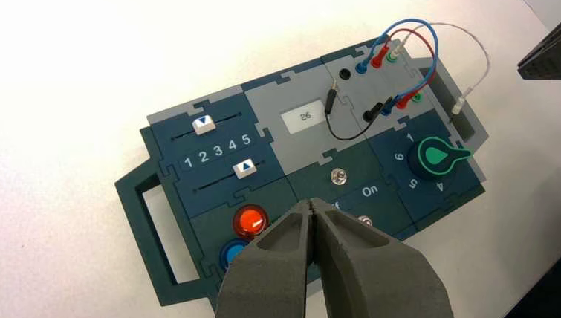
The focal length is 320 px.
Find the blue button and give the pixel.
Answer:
[232, 255]

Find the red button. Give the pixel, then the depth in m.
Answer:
[250, 221], 0.297 m

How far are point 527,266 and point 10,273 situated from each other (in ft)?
1.97

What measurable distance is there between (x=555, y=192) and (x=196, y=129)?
52.9 cm

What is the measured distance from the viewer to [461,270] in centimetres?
40.4

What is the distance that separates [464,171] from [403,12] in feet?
0.95

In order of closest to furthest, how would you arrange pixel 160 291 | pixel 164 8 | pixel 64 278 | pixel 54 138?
pixel 160 291 → pixel 64 278 → pixel 54 138 → pixel 164 8

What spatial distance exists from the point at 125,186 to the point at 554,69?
0.38m

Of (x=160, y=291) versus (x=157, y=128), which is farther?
(x=157, y=128)

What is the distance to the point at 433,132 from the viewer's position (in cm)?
36.8

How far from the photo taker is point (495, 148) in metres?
0.47

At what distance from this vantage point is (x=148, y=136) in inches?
12.32

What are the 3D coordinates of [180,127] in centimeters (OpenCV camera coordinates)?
(-9.8, -3.1, 32.1)

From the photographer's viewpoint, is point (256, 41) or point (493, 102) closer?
point (256, 41)

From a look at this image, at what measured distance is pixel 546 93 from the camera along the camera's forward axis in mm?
526

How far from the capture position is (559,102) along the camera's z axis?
52.6 cm

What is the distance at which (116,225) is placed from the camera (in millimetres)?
329

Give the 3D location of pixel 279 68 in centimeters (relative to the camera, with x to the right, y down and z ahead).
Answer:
(-0.1, -11.8, 42.2)

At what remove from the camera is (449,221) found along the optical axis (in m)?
0.42
